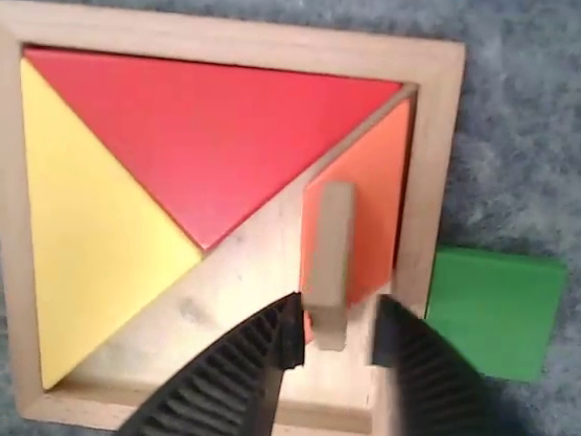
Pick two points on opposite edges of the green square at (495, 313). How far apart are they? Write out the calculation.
True size ≈ 3.3 cm
Edges: (430, 302), (553, 323)
Size in pixels = √((553 - 430)² + (323 - 302)²) = 125 px
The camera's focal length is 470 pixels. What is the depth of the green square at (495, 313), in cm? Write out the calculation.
Depth = focal length · true size / size in pixels = 470 · 3.3 / 125 = 12.4 cm
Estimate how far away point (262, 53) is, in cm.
11.8
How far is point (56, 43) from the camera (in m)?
0.121
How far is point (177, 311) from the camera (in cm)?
14.6
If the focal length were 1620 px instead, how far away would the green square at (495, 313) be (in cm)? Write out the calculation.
Depth = focal length · true size / size in pixels = 1620 · 3.3 / 125 = 42.8 cm
